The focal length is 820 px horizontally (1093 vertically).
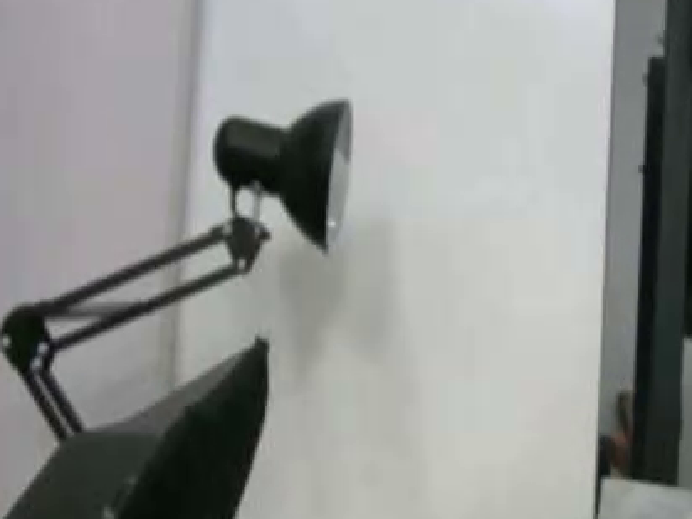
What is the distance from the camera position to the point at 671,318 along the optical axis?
1025mm

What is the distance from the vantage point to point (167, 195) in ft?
3.578

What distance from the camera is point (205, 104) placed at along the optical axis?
3.685 ft

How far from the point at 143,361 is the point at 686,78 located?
751mm

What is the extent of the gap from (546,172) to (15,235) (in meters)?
0.665

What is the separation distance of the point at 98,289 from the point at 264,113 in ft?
0.947

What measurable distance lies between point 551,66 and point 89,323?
56.6 cm

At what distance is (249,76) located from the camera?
43.78 inches

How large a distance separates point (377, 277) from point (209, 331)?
0.722 feet

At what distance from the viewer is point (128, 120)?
1.117 m

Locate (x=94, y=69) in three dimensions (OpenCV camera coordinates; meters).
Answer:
(-0.305, -0.173, 1.138)

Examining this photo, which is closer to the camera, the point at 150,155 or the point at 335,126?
the point at 335,126

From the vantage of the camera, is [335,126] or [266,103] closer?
[335,126]

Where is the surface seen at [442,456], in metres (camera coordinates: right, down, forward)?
(0.114, 0.175, 0.967)

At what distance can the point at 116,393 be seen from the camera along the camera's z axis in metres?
1.076

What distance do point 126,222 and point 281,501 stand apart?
1.061 ft

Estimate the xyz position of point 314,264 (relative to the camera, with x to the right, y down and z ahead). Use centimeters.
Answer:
(-3.5, 0.7, 105.5)

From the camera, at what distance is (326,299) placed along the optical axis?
3.423 feet

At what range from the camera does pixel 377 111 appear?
1.058 metres

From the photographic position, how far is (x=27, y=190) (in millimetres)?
1139
